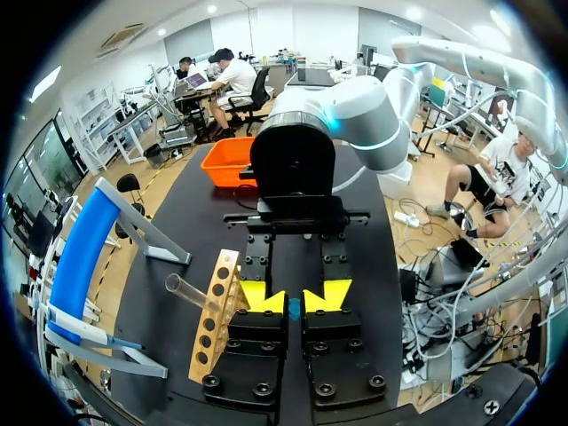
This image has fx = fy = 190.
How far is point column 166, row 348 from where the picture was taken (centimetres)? roughly 26.9 centimetres
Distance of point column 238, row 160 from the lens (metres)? roughly 0.587 metres
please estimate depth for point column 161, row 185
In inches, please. roughly 68.9 inches
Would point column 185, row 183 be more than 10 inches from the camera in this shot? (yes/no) yes
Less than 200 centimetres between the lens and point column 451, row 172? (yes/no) yes
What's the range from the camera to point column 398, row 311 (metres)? roughly 0.314 metres
